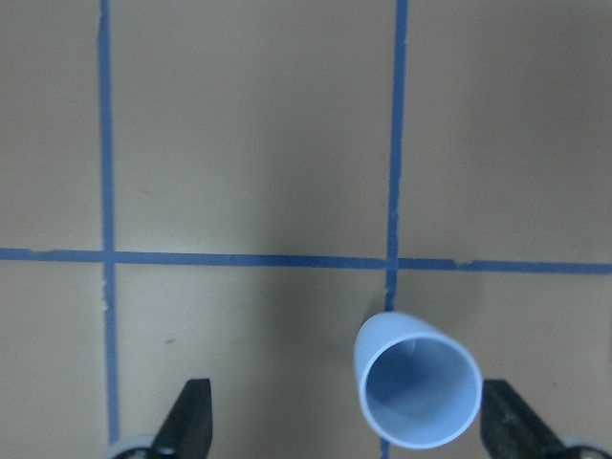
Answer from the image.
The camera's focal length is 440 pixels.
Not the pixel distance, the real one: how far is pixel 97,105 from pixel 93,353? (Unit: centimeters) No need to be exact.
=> Approximately 21 cm.
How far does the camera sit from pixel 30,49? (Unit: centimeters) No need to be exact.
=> 36 cm or so.
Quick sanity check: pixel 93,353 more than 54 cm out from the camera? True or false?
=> False
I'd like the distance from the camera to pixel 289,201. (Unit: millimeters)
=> The camera is 375 mm from pixel 289,201.
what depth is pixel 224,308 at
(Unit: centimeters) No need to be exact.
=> It's roughly 38 cm from the lens.
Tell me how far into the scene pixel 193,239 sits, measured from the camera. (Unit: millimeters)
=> It's about 375 mm away.
